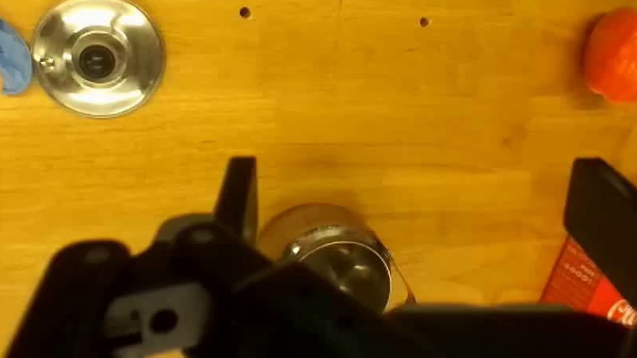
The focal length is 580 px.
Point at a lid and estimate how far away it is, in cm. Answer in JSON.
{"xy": [97, 42], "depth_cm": 42.1}
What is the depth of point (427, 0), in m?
0.509
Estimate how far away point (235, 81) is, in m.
0.480
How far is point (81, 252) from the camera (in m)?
0.105
